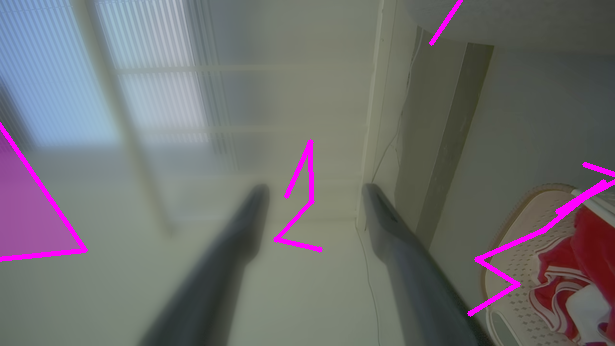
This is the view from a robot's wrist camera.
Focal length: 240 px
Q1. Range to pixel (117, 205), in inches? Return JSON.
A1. {"answer_in": 41.5}

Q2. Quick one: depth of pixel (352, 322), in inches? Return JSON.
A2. {"answer_in": 36.5}

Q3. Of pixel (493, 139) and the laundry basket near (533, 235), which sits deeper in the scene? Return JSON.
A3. {"answer": "pixel (493, 139)"}

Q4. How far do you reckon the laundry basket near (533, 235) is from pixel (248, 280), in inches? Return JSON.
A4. {"answer_in": 35.8}

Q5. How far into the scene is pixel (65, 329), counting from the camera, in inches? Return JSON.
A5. {"answer_in": 34.6}

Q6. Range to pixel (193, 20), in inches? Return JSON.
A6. {"answer_in": 28.4}

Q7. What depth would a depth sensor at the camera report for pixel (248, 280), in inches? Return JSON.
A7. {"answer_in": 37.7}

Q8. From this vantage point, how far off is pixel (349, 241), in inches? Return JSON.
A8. {"answer_in": 39.8}

